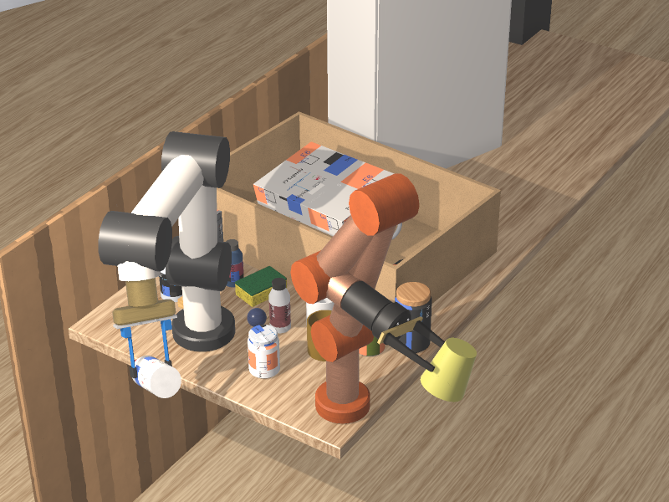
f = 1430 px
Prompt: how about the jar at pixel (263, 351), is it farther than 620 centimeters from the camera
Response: No.

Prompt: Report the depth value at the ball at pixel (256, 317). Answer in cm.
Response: 309 centimeters.

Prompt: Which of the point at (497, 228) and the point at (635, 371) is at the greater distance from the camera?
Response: The point at (635, 371).

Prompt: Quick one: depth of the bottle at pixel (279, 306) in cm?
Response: 306 centimeters.

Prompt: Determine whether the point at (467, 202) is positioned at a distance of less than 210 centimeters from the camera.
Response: No.

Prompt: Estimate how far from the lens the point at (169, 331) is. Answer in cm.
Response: 311 centimeters.

